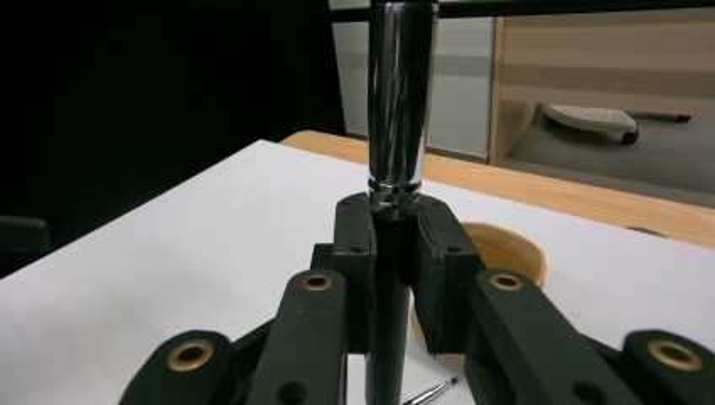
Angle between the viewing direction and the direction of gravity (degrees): 57°
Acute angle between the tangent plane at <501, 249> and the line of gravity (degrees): 10°
